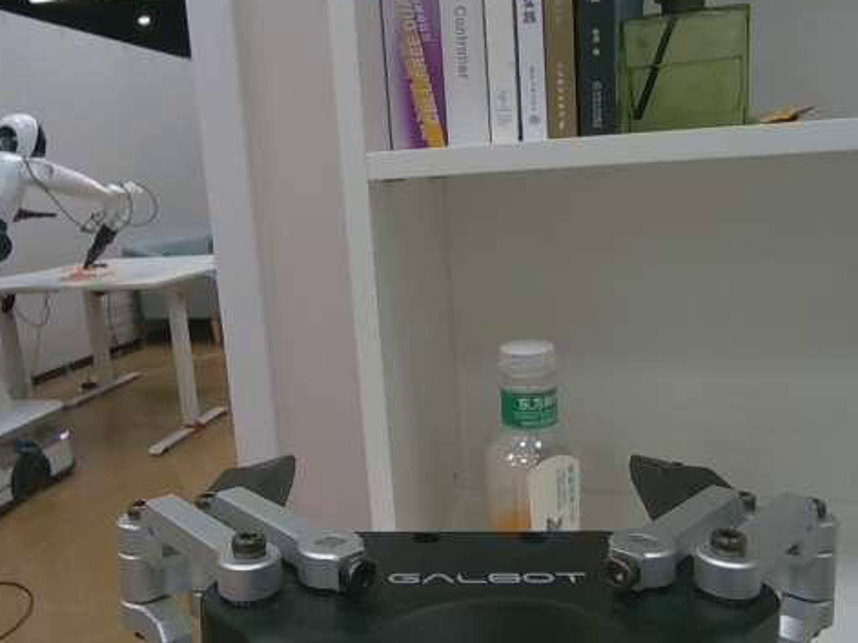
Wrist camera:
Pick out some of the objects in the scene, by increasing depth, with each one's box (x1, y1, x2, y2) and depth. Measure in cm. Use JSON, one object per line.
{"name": "clear plastic bottle", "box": [486, 341, 581, 532], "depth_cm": 50.0}
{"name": "gray sofa", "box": [122, 230, 222, 342], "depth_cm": 496.6}

